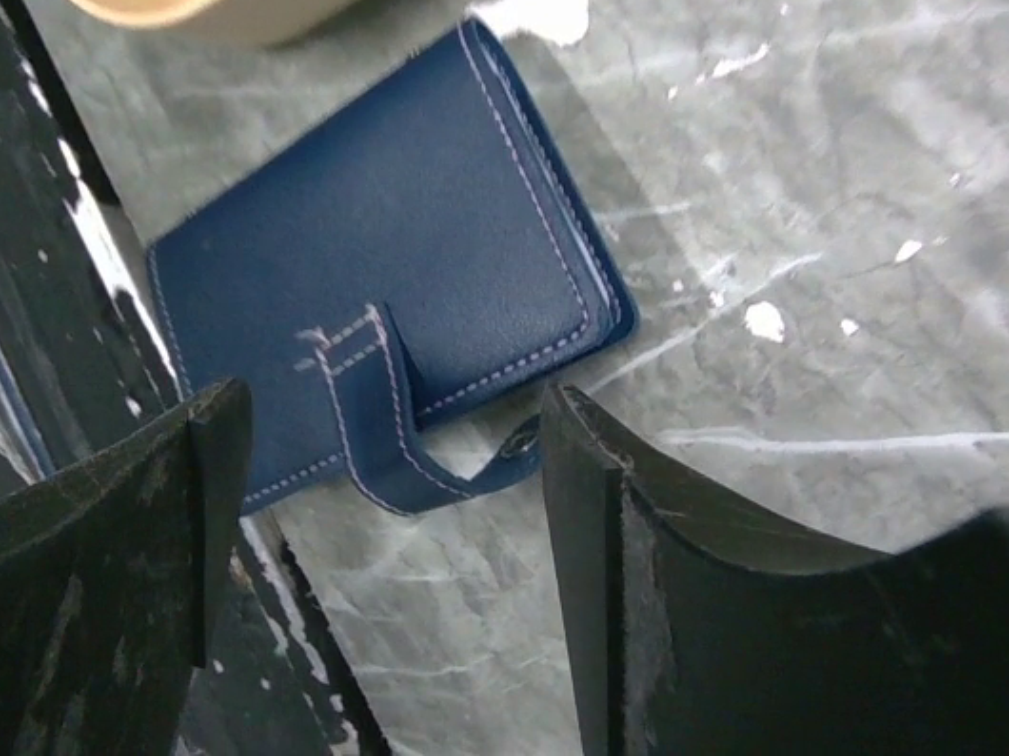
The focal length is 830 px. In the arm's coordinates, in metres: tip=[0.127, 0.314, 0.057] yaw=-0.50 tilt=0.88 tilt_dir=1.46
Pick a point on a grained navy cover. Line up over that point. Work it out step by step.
Grained navy cover: pixel (385, 280)
Where the gripper would land: (443, 379)
Error right in the image ≈ -0.014 m
Error up in the image ≈ 0.020 m
Image right, in the arm's axes = (cos(yaw), sin(yaw)) = (cos(-0.50), sin(-0.50)) = (0.878, -0.479)
Image up, in the arm's axes = (-sin(yaw), cos(yaw)) = (0.479, 0.878)
Move = error right × image right + error up × image up = -0.014 × (0.878, -0.479) + 0.020 × (0.479, 0.878) = (-0.003, 0.024) m
Target = tip + move = (0.127, 0.314) + (-0.003, 0.024) = (0.124, 0.338) m
Distance to move = √((-0.003)² + 0.024²) = 0.024 m
Lined up to begin with (within 0.02 m)? 0.024 ≥ 0.02, so no
